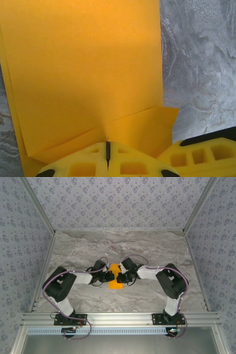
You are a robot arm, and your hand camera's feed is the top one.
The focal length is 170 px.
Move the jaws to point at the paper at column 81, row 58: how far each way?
0.5 inches left / 1.9 inches up.
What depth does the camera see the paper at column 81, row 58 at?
3.2 inches.
